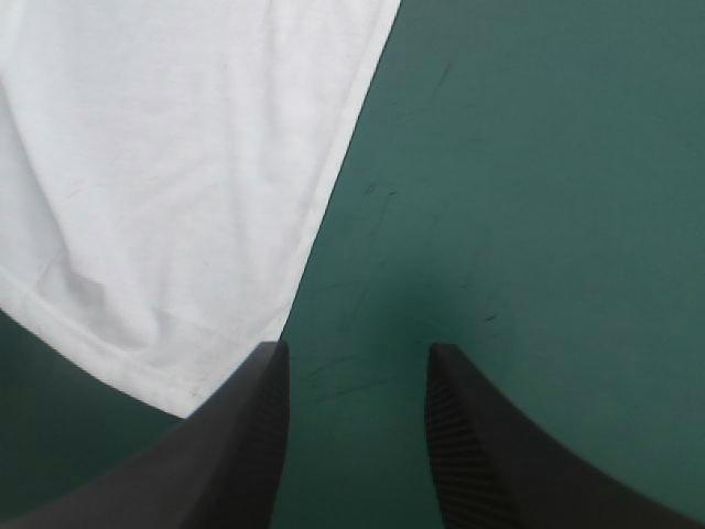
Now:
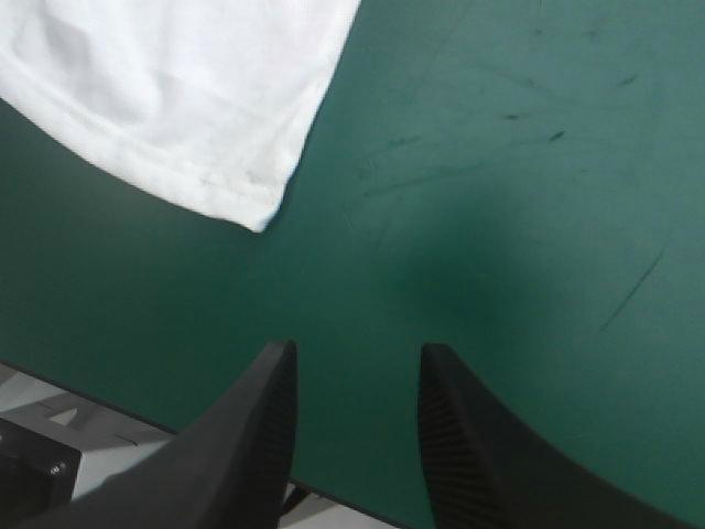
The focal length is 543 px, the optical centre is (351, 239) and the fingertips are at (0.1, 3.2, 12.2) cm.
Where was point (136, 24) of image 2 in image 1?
[141, 276]
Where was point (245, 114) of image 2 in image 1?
[225, 340]
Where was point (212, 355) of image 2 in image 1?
out of view
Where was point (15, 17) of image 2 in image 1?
[40, 265]
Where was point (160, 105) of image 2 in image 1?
[159, 335]
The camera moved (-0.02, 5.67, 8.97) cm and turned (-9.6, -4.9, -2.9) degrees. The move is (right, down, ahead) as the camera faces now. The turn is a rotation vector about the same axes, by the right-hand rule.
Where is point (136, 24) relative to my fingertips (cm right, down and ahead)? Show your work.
Same point in image 1: (141, 276)
Lens distortion: small
Corrected for the turn = (141, 276) rotated by (9.6, 4.9, 2.9) degrees = (193, 176)
Disparity in y = 176 - 24 = 152 px
Pixels from centre = 176 - 239 = -63 px
Depth = (focal length * move down - pixels from centre * move ahead) / disparity = (543 * 5.67 - (-63) * 8.97) / 152 = (3078.81 - (-565.11)) / 152 = 3643.92 / 152 = 24.0 cm
Right of the camera ~ -9.4 cm
Down from the camera ~ -9.3 cm
Offset = (right, down, depth) - fingertips = (-9.4, -9.3, 24.0) - (0.1, 3.2, 12.2) = (-9.5, -12.5, 11.8) cm
Between the fingers? no
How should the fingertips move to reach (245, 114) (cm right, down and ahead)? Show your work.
Same point in image 1: (225, 340)
Lens distortion: small
Corrected for the turn = (225, 340) rotated by (9.6, 4.9, 2.9) degrees = (272, 242)
Disparity in y = 242 - 114 = 128 px
Pixels from centre = 242 - 239 = 3 px
Depth = (focal length * move down - pixels from centre * move ahead) / disparity = (543 * 5.67 - 3 * 8.97) / 128 = (3078.81 - 26.91) / 128 = 3051.9 / 128 = 23.8 cm
Right of the camera = (x - centre x) * depth / focal length = (245 - 351) * 23.8 / 543 = -4.6 cm
Down from the camera = (y - centre y) * depth / focal length = (114 - 239) * 23.8 / 543 = -5.5 cm
Offset = (right, down, depth) - fingertips = (-4.6, -5.5, 23.8) - (0.1, 3.2, 12.2) = (-4.7, -8.7, 11.6) cm
Between the fingers? no
